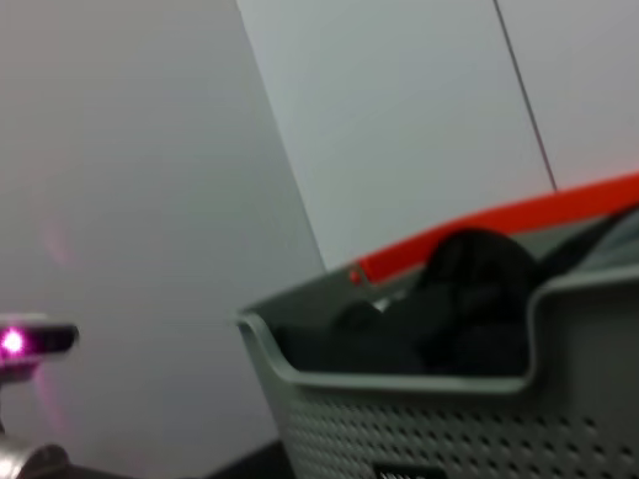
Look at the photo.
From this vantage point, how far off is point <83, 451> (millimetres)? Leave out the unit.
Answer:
706
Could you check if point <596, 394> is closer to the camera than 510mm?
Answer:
yep
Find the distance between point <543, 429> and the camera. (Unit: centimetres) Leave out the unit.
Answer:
28.2
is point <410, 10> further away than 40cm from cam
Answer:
yep
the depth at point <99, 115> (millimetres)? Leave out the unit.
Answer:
743
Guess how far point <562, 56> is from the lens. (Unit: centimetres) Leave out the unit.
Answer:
53.3
